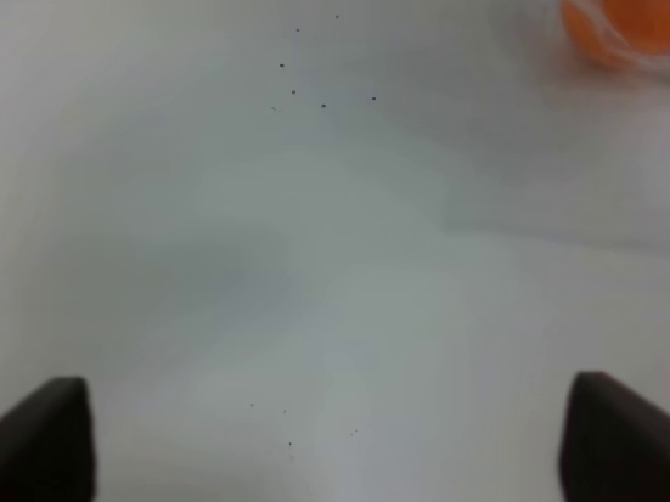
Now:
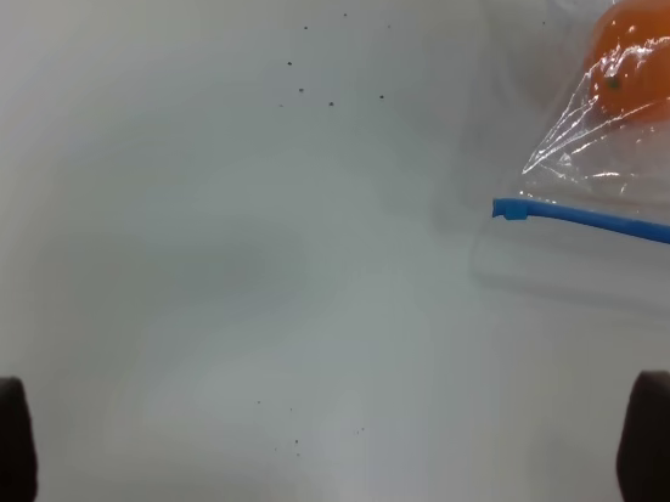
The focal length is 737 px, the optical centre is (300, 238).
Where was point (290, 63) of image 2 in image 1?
[281, 66]
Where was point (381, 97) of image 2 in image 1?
[371, 98]
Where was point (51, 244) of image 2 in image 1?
[43, 250]
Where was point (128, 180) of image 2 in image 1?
[119, 184]
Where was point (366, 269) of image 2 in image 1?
[358, 269]
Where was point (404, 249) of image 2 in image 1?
[396, 249]
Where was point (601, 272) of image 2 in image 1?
[592, 269]
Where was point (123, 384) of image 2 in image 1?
[117, 389]
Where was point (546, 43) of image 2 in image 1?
[534, 41]
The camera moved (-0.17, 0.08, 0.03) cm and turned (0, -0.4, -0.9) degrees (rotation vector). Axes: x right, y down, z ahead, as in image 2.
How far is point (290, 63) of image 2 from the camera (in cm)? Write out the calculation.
Match in image 1: (281, 66)
Lens distortion: small
Without the rotation = (281, 66) rotated by (0, 0.4, 0.9) degrees = (289, 66)
Disparity in y = 66 - 63 = 3 px, too small to triangulate
Depth by eye: about 49.4 cm
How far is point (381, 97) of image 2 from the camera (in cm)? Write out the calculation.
Match in image 1: (371, 98)
Lens distortion: small
Without the rotation = (371, 98) rotated by (0, 0.4, 0.9) degrees = (378, 99)
Disparity in x = 378 - 381 = -3 px, too small to triangulate
Depth by eye: about 47.1 cm
